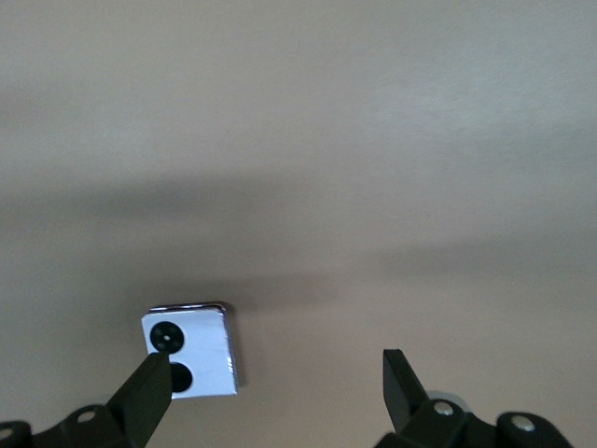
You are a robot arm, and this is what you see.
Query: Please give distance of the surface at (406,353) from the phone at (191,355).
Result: 184 mm.
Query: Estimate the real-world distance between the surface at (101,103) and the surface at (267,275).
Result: 193 mm.
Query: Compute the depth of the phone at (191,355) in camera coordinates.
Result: 304 mm.
